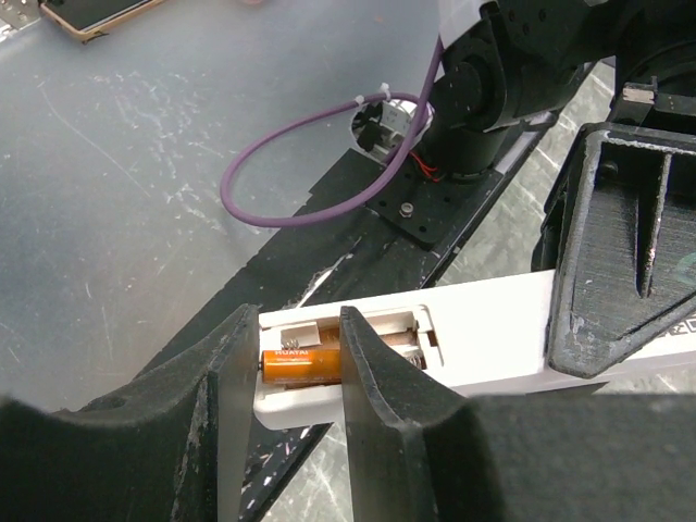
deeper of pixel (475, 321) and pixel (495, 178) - pixel (495, 178)
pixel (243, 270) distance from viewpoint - 36.4 centimetres
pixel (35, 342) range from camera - 31.9 centimetres
